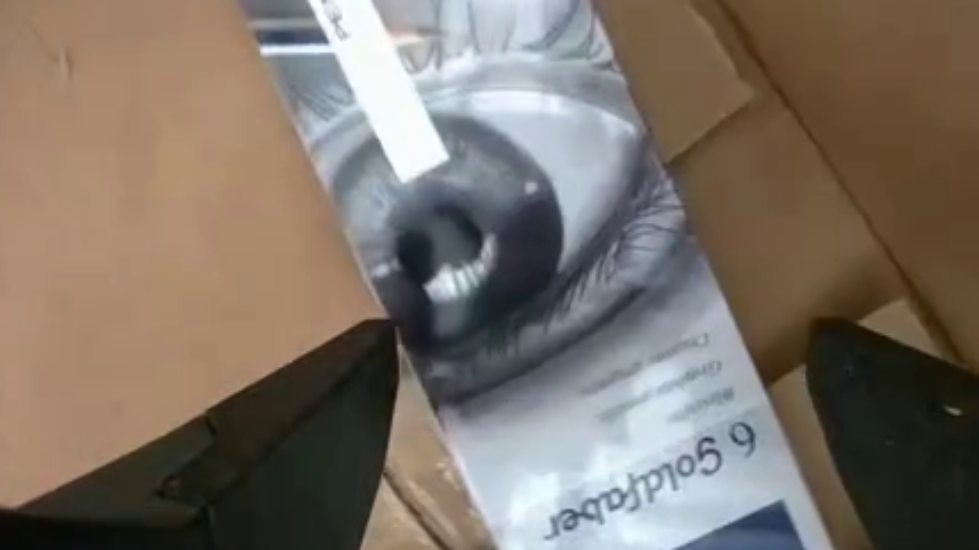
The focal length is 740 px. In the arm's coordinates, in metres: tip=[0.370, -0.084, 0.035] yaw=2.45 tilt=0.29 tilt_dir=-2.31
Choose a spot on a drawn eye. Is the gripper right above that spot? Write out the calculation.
Drawn eye: pixel (548, 304)
Where the gripper would land: (609, 339)
Gap right in the picture ≈ -0.009 m
Gap up in the picture ≈ 0.005 m
Picture right, in the arm's axes = (cos(yaw), sin(yaw)) = (cos(2.45), sin(2.45)) = (-0.770, 0.638)
Picture up, in the arm's axes = (-sin(yaw), cos(yaw)) = (-0.638, -0.770)
Move = gap right * picture right + gap up * picture up = -0.009 * (-0.770, 0.638) + 0.005 * (-0.638, -0.770) = (0.004, -0.010) m
Target = tip + move = (0.370, -0.084) + (0.004, -0.010) = (0.374, -0.094) m
Length of the move = sqrt(0.004^2 + (-0.010)^2) = 0.011 m
Lined up (within 0.02 m)? 0.011 < 0.02, so yes
